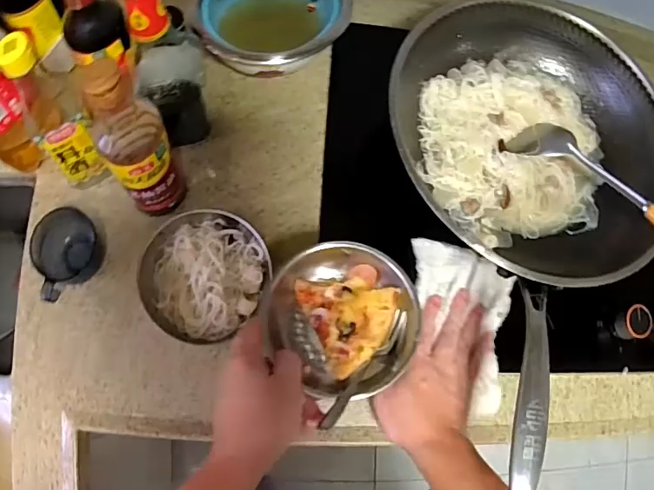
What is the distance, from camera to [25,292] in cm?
53.9

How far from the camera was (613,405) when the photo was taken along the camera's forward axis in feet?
1.860

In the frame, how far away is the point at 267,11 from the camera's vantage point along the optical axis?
1.986 ft

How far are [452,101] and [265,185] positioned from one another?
22.5 cm

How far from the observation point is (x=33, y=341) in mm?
525

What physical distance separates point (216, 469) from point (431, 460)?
0.206m

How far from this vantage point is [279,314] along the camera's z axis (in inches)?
18.77

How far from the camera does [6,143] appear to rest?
0.517 meters

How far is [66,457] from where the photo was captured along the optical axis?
0.500m

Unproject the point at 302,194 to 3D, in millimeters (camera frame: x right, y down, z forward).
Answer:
(-28, -57, 598)

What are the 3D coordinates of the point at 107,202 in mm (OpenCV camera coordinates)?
(-256, -53, 586)

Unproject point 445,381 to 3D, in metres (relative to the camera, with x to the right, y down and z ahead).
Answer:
(0.117, 0.135, 0.509)

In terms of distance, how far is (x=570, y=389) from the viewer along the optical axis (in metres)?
0.575

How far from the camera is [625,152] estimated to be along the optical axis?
1.786 ft
